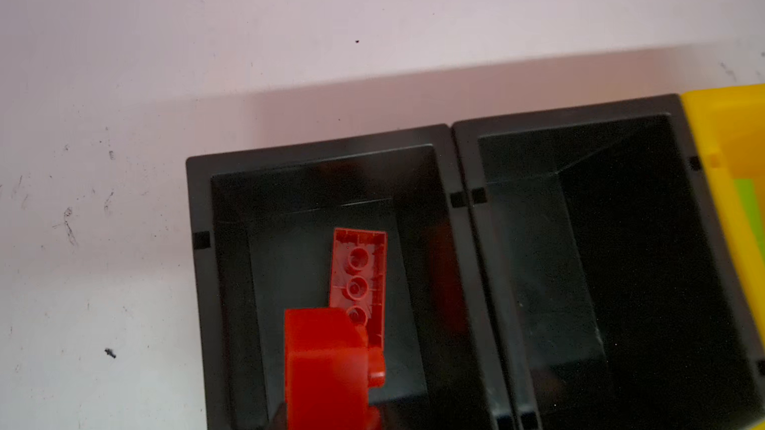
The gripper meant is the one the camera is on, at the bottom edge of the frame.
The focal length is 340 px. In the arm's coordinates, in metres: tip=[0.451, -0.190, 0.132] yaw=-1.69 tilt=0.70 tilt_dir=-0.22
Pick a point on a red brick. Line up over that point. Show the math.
Red brick: pixel (323, 364)
Where the gripper would land: (332, 428)
Error right in the image ≈ -0.004 m
Error up in the image ≈ 0.019 m
Image right, in the arm's axes = (cos(yaw), sin(yaw)) = (cos(-1.69), sin(-1.69)) = (-0.119, -0.993)
Image up, in the arm's axes = (-sin(yaw), cos(yaw)) = (0.993, -0.119)
Move = error right × image right + error up × image up = -0.004 × (-0.119, -0.993) + 0.019 × (0.993, -0.119) = (0.019, 0.002) m
New position = tip + move = (0.451, -0.190) + (0.019, 0.002) = (0.470, -0.188) m
Distance to move = √(0.019² + 0.002²) = 0.019 m
Lined up to begin with (within 0.02 m)? 0.019 < 0.02, so yes
